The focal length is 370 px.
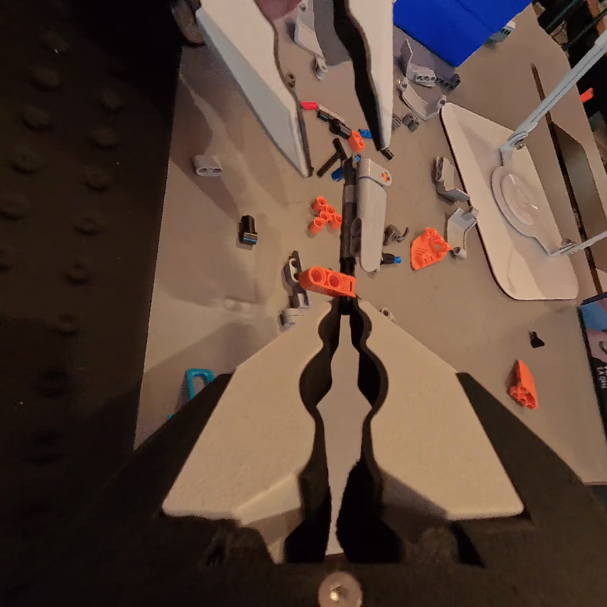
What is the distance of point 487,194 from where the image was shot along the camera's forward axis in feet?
1.242

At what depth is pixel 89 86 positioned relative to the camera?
19.4 cm

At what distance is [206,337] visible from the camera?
0.632ft

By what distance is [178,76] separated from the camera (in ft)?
0.795

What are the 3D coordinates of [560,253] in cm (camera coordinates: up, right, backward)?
(5.2, 28.3, -38.5)

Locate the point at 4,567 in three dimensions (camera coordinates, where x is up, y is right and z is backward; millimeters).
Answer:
(-80, -88, -115)

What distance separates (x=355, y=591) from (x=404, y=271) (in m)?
0.252

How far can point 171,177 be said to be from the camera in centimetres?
21.9

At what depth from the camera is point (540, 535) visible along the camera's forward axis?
0.053 meters

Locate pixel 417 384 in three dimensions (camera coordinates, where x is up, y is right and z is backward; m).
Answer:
(-0.020, 0.028, -0.087)

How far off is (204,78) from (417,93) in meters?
0.232

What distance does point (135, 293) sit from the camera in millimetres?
170

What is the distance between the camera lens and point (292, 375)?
9.3 centimetres

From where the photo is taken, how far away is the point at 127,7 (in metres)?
0.224
